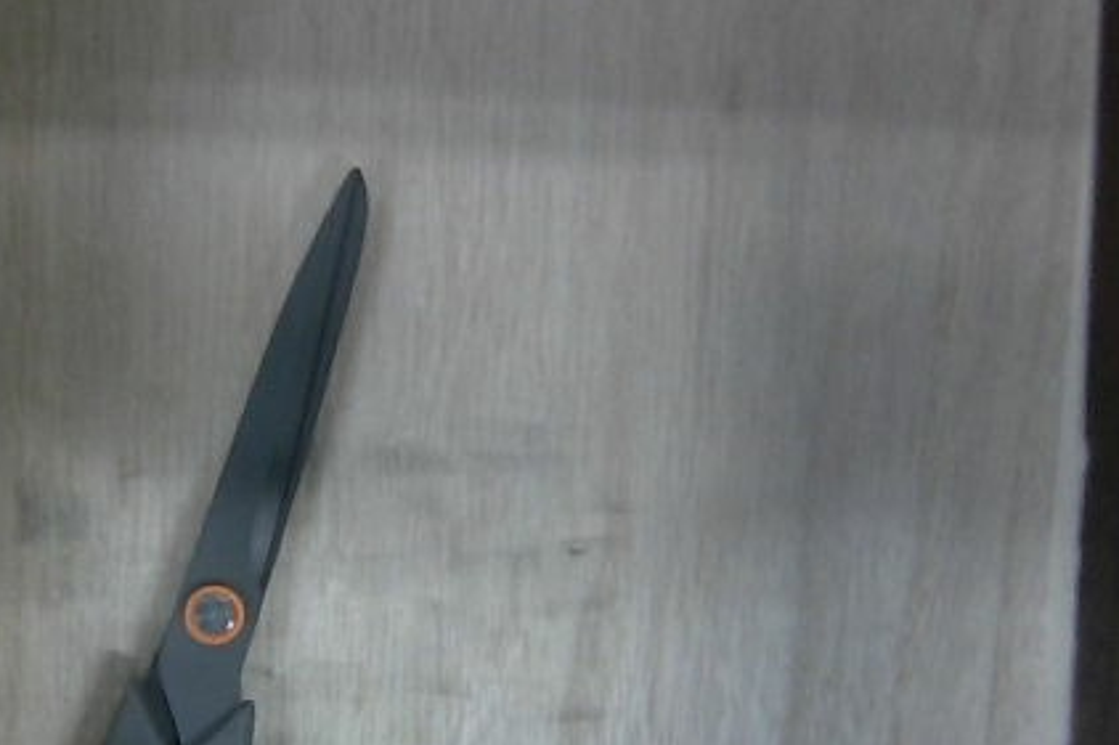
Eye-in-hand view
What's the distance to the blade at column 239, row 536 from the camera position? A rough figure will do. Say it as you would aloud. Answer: twenty-two centimetres
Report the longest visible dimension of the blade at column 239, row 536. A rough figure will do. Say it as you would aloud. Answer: ten centimetres
